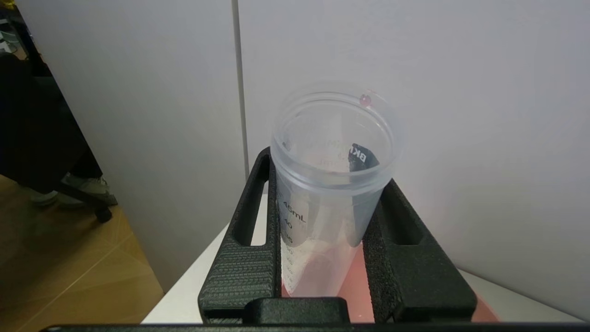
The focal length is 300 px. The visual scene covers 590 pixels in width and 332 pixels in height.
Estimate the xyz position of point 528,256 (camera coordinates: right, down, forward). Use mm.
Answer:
(202, 79, 251)

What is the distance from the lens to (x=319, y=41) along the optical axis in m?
0.220

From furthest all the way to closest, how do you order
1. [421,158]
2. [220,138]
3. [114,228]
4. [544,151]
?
1. [114,228]
2. [220,138]
3. [421,158]
4. [544,151]

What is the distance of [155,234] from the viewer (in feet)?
2.090

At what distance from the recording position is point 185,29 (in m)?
0.267

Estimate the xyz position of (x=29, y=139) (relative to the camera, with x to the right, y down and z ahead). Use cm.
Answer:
(-72.7, -6.6, 81.6)

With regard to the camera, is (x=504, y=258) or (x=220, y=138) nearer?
(x=504, y=258)

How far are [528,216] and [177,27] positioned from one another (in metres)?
0.336

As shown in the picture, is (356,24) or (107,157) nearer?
(356,24)

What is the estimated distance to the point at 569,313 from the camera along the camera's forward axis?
0.267 metres

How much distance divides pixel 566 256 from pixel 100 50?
1.629 ft

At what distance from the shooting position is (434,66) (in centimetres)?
19.6

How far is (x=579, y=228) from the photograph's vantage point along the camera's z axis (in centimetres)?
21.7

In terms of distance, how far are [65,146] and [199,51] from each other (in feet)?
2.985

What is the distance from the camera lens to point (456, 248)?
11.09 inches

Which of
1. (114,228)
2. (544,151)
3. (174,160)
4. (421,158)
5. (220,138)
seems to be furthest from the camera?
(114,228)

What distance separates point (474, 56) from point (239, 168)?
0.258 meters

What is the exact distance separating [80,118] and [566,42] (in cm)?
57.9

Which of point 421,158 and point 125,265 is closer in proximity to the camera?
point 421,158

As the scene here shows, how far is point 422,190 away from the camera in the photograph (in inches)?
10.18

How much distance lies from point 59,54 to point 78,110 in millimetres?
98

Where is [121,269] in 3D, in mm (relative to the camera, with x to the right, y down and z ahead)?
(-594, 369, 1026)

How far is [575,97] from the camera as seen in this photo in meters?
0.172
